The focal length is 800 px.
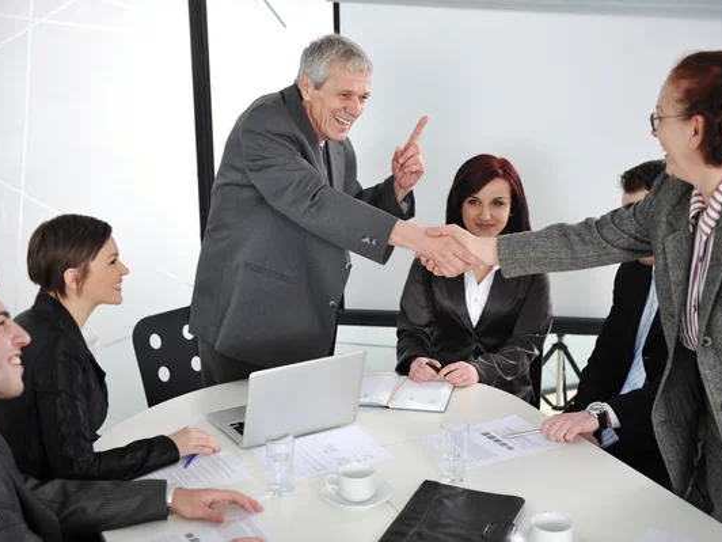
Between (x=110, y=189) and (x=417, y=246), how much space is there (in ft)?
6.25

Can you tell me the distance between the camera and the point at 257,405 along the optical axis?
1.78 metres

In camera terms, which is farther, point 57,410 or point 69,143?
point 69,143

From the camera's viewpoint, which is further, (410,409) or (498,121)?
(498,121)

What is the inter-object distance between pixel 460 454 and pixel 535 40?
228 cm

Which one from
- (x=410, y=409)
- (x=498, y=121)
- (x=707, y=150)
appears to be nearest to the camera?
(x=707, y=150)

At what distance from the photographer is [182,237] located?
4.02 m

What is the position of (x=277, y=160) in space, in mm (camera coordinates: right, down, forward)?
(-241, -318, 2326)

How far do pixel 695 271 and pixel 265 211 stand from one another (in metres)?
1.25

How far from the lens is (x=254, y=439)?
1845 mm

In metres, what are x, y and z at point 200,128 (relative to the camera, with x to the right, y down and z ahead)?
(-0.79, -0.70, 3.94)

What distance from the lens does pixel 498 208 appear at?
2.85 meters

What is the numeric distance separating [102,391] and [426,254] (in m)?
1.02

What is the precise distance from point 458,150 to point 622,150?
70 cm

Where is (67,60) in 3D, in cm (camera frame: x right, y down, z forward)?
(-129, -92, 354)

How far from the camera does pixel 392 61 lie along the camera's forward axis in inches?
140

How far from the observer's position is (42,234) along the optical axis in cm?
202

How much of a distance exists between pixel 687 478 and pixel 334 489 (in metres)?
0.80

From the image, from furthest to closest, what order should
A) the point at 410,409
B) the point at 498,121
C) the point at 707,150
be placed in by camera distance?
the point at 498,121, the point at 410,409, the point at 707,150

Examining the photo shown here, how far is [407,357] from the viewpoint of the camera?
8.44ft

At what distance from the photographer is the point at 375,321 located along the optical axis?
3.82 metres

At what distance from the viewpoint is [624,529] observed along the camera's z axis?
1.46 meters

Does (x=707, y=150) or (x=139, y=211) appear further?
(x=139, y=211)
